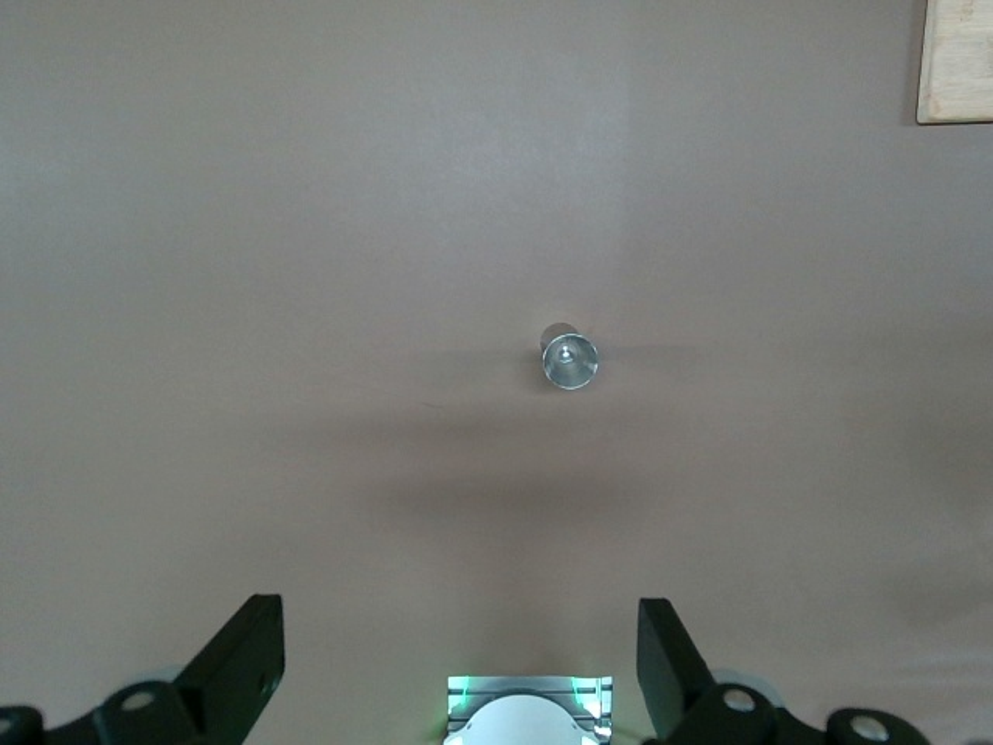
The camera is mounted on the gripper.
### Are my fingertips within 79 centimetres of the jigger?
yes

